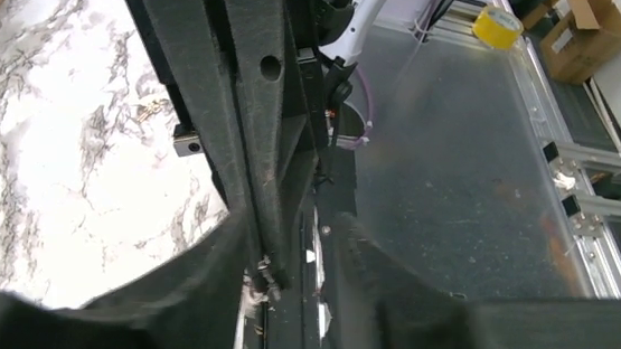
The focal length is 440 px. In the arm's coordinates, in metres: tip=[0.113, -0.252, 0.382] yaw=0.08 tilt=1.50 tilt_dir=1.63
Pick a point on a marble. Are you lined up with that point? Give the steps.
Marble: pixel (82, 198)
Going straight down, the gripper lands at: (284, 238)
Offset right in the picture ≈ -0.167 m
Offset up in the picture ≈ 0.191 m
Picture right, in the arm's axes = (cos(yaw), sin(yaw)) = (cos(0.08), sin(0.08)) = (0.997, 0.080)
Picture up, in the arm's axes = (-sin(yaw), cos(yaw)) = (-0.080, 0.997)
Move = offset right × picture right + offset up × picture up = -0.167 × (0.997, 0.080) + 0.191 × (-0.080, 0.997) = (-0.182, 0.177) m
Goal = tip + move = (0.113, -0.252) + (-0.182, 0.177) = (-0.069, -0.075) m
Distance to move = √((-0.182)² + 0.177²) = 0.254 m
Lined up (within 0.02 m)? 0.254 ≥ 0.02, so no
